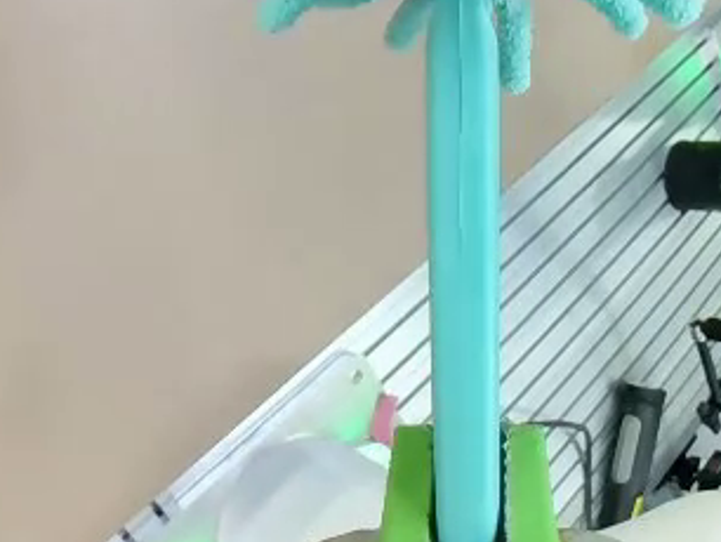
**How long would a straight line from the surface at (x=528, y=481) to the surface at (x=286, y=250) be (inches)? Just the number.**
13.5

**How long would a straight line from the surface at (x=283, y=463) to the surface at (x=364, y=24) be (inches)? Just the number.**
12.7

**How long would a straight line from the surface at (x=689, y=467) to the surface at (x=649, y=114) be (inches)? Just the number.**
16.5

